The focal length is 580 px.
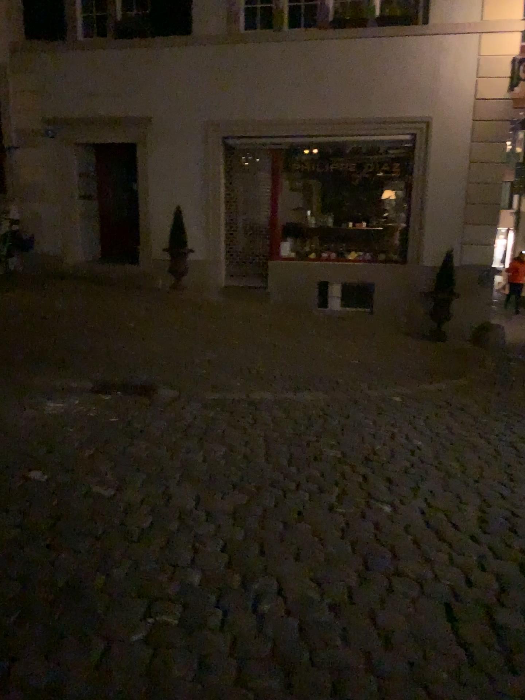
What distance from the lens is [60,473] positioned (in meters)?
3.21

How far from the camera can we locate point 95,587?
7.18 ft

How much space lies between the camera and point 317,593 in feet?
7.54

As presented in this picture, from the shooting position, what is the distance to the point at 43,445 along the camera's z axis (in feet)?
11.8

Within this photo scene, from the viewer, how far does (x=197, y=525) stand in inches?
109

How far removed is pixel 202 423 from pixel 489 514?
204cm

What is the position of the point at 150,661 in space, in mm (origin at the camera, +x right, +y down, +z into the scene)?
(-354, 1018, 1849)

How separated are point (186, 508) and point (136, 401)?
187 centimetres

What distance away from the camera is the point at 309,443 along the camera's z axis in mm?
4070

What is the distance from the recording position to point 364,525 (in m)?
2.91

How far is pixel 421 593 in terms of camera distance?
2375 mm

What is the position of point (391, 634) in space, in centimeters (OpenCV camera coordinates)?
(47, 106, 210)

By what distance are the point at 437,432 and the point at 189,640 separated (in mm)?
3087

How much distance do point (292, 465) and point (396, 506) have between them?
2.39 ft

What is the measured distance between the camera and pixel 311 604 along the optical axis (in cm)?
222

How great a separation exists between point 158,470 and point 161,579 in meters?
1.12

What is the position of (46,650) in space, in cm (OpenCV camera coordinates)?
(-69, 98, 185)
